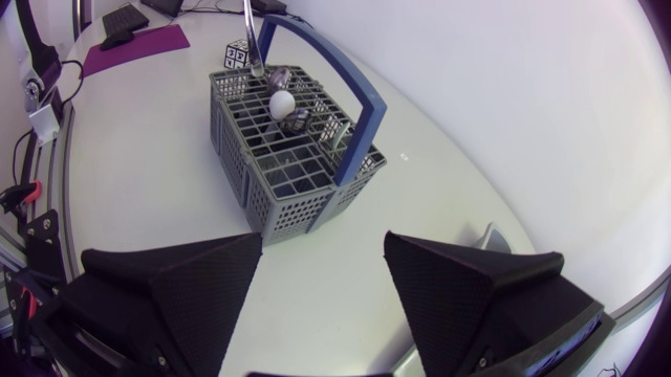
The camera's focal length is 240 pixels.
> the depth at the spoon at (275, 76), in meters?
About 0.267 m from the camera.
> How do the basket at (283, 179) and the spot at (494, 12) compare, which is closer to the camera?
Going with the basket at (283, 179).
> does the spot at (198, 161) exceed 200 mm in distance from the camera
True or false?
True
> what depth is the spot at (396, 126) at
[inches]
The camera is 22.5 in from the spot at (396, 126).
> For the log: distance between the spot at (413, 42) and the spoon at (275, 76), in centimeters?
My estimate is 58.5 cm.
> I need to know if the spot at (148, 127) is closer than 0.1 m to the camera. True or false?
False
